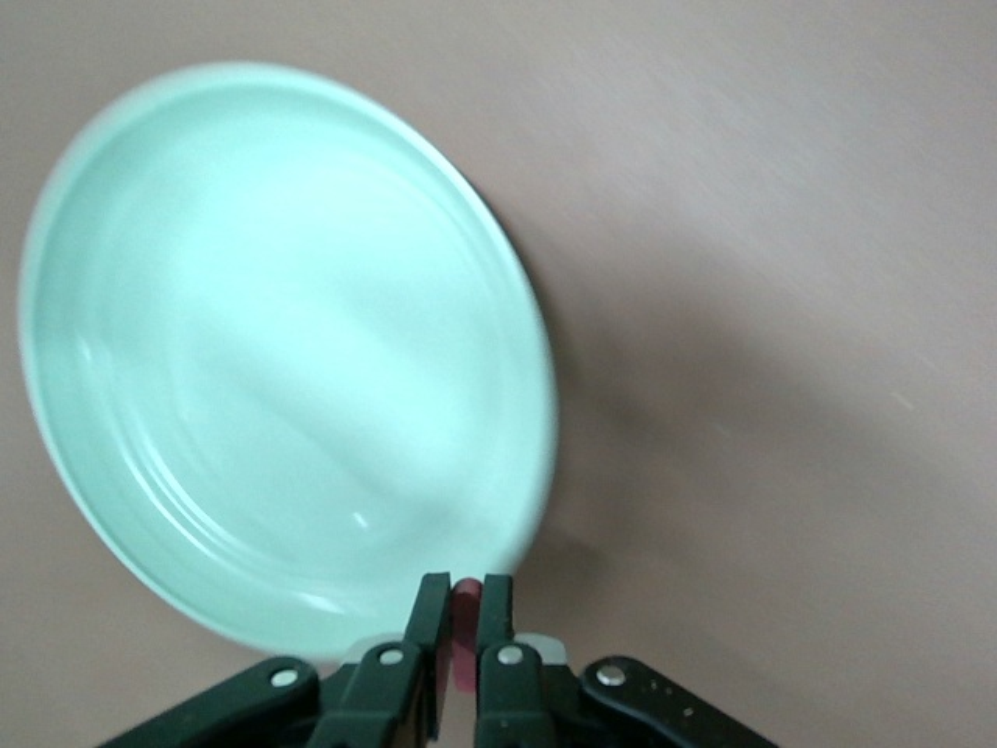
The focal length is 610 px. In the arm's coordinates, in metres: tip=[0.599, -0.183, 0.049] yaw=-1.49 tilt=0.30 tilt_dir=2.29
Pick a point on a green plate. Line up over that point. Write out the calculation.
Green plate: at (236, 310)
Going straight down, the gripper lands at: (494, 549)
Offset right in the image ≈ -0.101 m
Offset up in the image ≈ 0.071 m
Image right, in the arm's axes = (cos(yaw), sin(yaw)) = (cos(-1.49), sin(-1.49)) = (0.081, -0.997)
Image up, in the arm's axes = (-sin(yaw), cos(yaw)) = (0.997, 0.081)
Move = offset right × image right + offset up × image up = -0.101 × (0.081, -0.997) + 0.071 × (0.997, 0.081) = (0.063, 0.106) m
Goal = tip + move = (0.599, -0.183) + (0.063, 0.106) = (0.662, -0.077) m
Distance to move = √(0.063² + 0.106²) = 0.123 m
Lined up before the move (within 0.02 m)? 0.123 ≥ 0.02, so no
